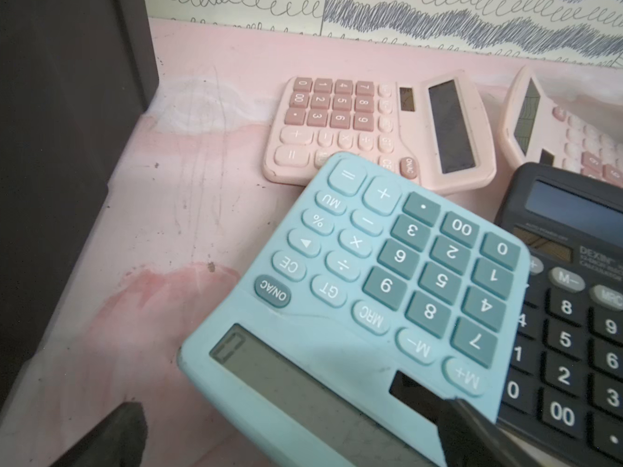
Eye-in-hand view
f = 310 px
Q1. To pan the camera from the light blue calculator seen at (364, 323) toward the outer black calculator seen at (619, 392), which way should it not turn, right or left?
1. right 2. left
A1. 2

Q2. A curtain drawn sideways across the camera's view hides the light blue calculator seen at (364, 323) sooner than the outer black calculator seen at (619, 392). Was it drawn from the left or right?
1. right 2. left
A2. 2

